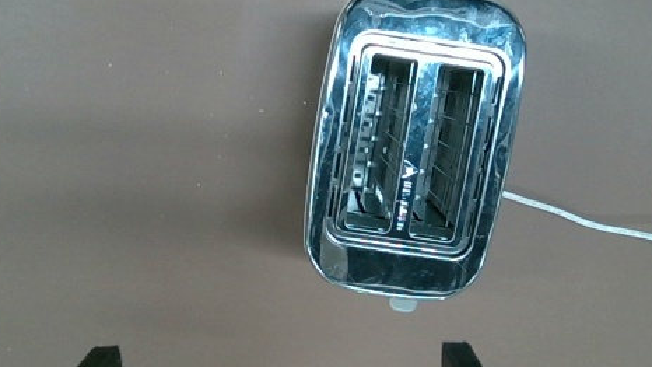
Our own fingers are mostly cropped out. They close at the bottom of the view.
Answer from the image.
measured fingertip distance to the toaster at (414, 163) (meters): 0.28
